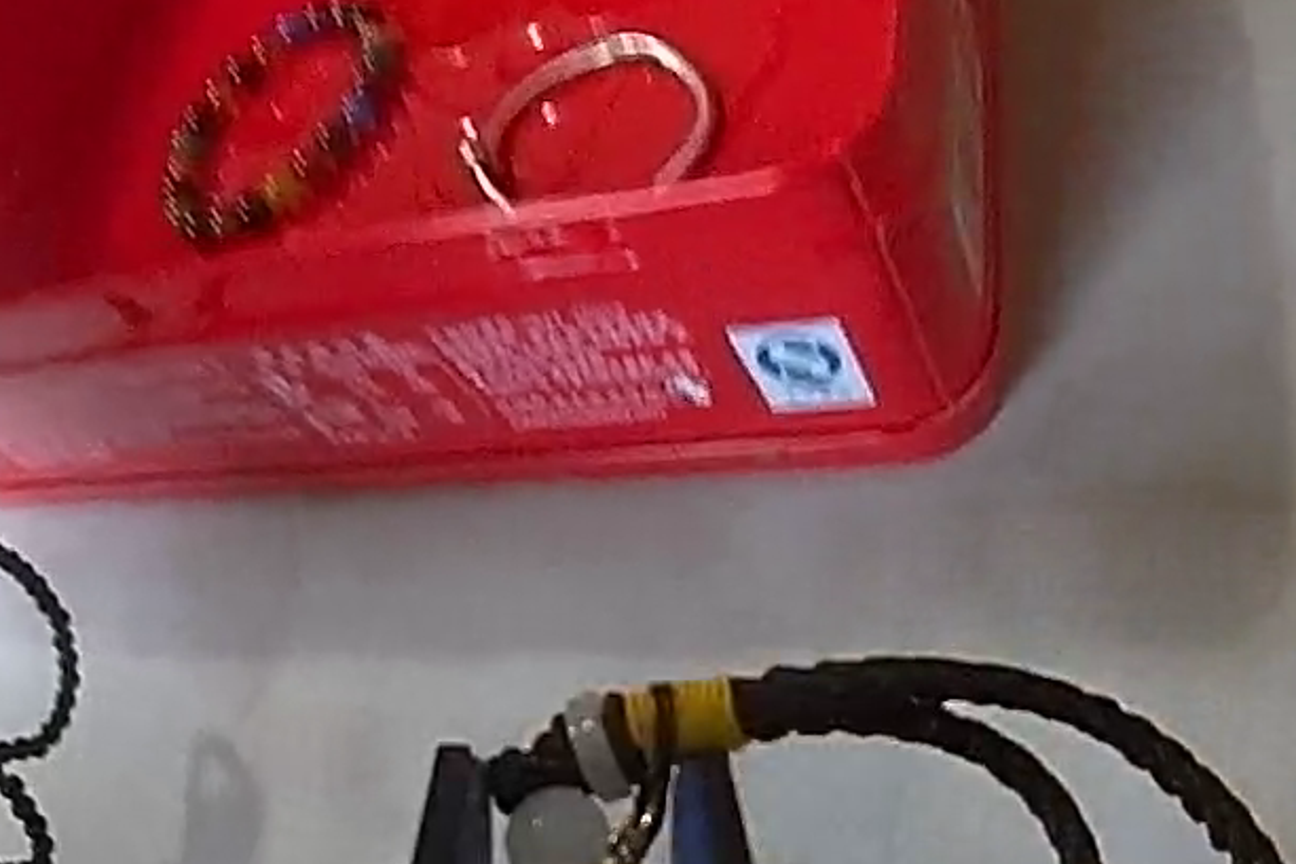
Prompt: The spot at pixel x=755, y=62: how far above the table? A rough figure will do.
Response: 0.00 m.

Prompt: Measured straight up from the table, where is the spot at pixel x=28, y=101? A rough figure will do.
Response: 0.02 m.

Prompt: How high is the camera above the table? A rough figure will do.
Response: 0.17 m.

